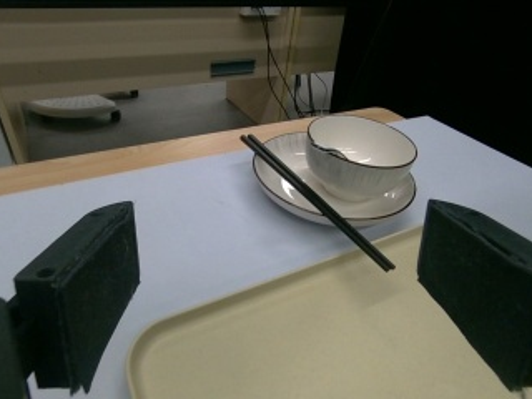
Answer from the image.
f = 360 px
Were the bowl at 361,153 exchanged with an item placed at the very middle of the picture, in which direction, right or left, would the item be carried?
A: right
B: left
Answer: A: right
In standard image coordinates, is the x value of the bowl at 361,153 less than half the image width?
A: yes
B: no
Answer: B: no
